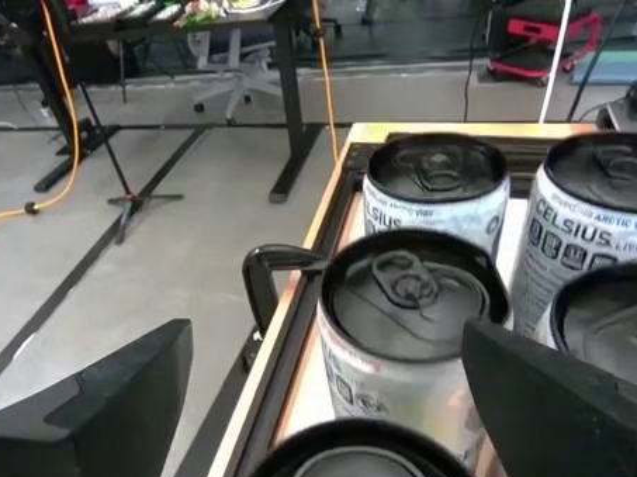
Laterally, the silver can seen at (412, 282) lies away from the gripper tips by 3 centimeters right.
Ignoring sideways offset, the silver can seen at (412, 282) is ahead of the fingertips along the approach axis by 3 centimeters.
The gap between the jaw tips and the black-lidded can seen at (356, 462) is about 3 centimeters.
